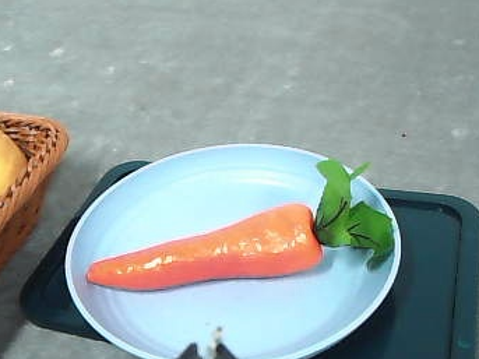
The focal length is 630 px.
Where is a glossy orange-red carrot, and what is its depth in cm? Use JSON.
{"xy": [208, 250], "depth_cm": 35.8}
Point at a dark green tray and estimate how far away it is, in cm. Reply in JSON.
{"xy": [435, 312], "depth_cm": 34.7}
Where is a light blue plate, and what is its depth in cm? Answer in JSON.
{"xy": [154, 208], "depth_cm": 42.3}
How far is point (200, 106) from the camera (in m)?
0.544
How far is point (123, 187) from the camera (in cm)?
42.1
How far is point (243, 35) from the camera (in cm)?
63.6
